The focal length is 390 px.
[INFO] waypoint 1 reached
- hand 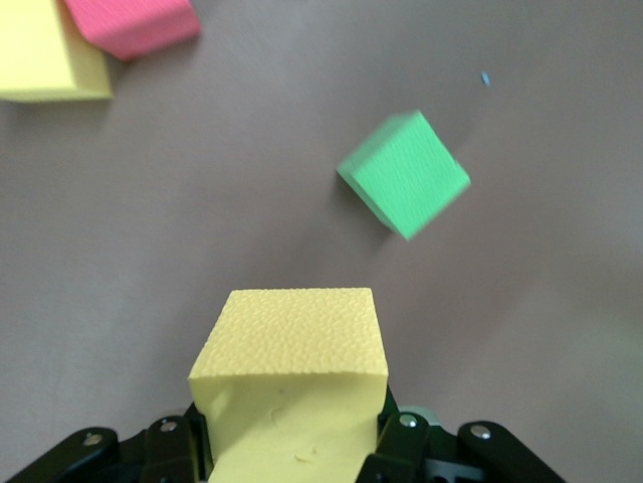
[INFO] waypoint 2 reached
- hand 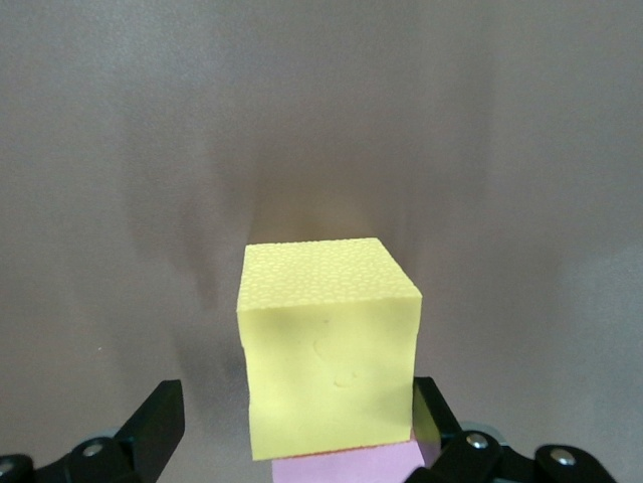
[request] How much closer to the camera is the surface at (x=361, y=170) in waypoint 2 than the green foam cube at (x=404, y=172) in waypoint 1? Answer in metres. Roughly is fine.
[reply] 0.09 metres.
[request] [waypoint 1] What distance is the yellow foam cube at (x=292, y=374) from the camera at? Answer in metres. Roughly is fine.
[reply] Roughly 0.11 metres.
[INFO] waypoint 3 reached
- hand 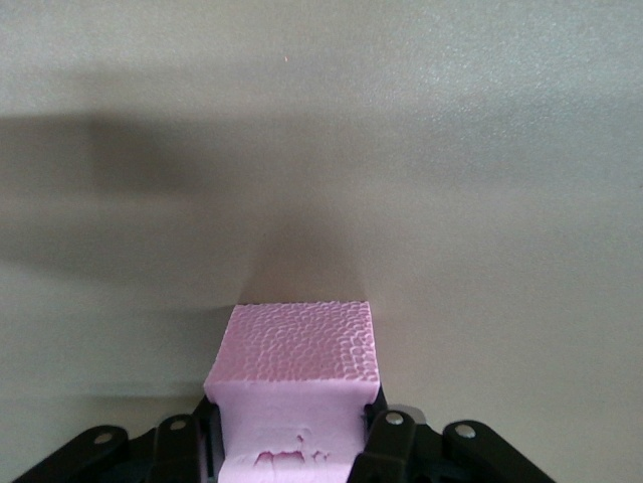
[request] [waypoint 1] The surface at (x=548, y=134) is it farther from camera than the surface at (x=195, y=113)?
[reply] Yes.
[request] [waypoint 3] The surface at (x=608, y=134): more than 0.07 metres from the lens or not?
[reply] Yes.
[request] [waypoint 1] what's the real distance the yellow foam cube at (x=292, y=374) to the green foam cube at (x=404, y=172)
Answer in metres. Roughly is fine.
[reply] Roughly 0.18 metres.
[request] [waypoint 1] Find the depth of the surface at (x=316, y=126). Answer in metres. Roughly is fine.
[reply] Roughly 0.30 metres.
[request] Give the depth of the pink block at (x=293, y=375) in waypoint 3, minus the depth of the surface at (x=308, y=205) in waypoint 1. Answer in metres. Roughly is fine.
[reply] -0.19 metres.
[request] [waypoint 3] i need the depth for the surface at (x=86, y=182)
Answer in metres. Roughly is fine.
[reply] Roughly 0.16 metres.
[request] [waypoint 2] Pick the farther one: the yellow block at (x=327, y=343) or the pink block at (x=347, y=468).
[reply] The pink block.
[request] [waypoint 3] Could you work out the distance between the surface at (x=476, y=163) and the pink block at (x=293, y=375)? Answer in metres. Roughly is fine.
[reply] Roughly 0.11 metres.
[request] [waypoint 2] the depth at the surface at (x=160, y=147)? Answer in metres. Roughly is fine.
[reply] Roughly 0.16 metres.
